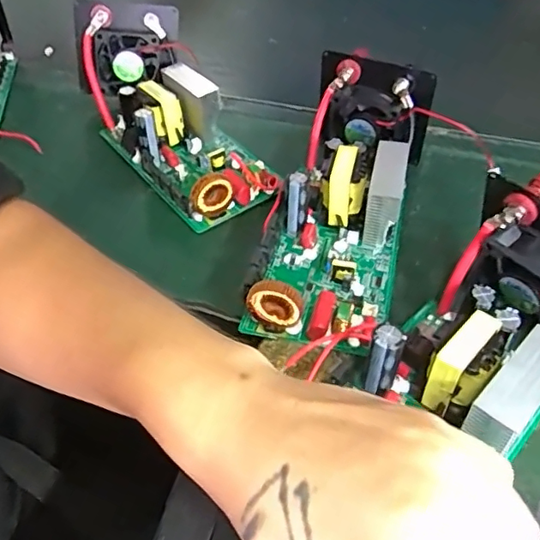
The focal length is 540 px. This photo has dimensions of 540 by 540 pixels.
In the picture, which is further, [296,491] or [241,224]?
[241,224]

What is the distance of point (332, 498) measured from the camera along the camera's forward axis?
0.561 ft

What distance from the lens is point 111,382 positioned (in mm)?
237

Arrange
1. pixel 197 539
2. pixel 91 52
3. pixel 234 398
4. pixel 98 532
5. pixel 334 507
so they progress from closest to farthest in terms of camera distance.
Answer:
pixel 334 507, pixel 234 398, pixel 197 539, pixel 98 532, pixel 91 52

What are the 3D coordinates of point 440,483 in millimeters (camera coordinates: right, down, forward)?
(52, 66, 167)

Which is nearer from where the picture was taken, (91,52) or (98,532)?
(98,532)

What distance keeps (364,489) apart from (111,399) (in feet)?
0.407

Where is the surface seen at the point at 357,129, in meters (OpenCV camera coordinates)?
(0.075, -0.121, 0.464)

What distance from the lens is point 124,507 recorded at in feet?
1.428

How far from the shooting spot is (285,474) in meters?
0.180

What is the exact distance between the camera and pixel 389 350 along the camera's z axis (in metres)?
0.285

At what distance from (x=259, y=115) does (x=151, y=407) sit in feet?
1.331

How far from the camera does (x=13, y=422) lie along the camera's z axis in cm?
42.7

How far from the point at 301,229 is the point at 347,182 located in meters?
0.049

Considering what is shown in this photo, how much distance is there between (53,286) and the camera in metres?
0.274

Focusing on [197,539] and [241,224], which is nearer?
[197,539]

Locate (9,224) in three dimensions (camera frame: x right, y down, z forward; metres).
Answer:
(-0.147, -0.026, 0.305)

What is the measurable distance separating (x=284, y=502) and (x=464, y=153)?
414 millimetres

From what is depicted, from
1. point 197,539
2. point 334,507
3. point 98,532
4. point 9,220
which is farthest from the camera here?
point 98,532

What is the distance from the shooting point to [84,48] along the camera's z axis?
525mm

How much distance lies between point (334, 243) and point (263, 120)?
0.660 feet

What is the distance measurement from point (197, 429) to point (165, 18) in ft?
1.512

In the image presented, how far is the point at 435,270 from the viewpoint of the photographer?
40.2 cm
